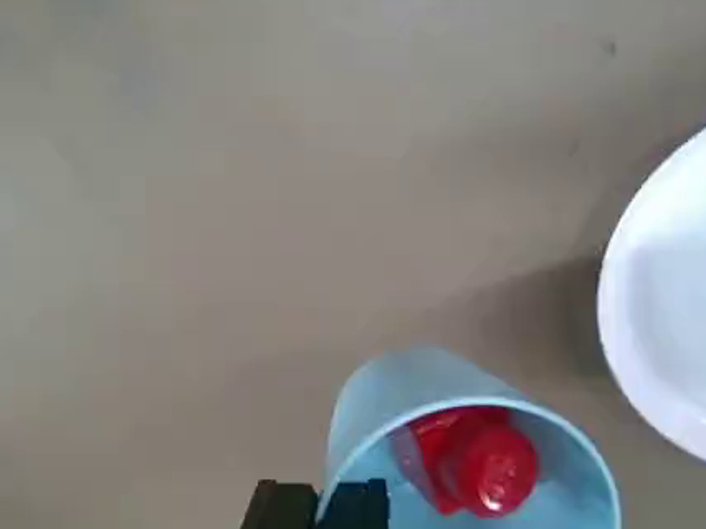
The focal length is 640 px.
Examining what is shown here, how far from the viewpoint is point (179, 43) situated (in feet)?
1.104

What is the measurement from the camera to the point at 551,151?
29.3 cm

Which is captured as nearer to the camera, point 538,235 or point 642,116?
point 642,116

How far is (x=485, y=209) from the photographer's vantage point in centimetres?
31.3

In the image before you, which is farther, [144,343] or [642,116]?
[144,343]

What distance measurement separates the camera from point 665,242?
0.278 m

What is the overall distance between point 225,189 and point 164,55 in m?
0.074

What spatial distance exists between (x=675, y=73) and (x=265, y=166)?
0.646 feet

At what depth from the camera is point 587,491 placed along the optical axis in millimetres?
156

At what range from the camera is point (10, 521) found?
54.6 cm

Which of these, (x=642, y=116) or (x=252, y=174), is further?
(x=252, y=174)

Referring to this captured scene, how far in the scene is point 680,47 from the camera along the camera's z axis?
0.263 meters

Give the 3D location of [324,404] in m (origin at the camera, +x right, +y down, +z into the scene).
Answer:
(-0.017, 0.086, 0.386)

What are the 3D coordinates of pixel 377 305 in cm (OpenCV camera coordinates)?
(1.4, 2.3, 35.0)

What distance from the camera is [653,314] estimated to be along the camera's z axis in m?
0.289

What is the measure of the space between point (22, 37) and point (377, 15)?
0.207 m

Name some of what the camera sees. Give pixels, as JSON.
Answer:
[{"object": "red block", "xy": [483, 465]}, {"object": "blue cup", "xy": [399, 384]}]

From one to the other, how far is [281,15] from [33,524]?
47.5 cm
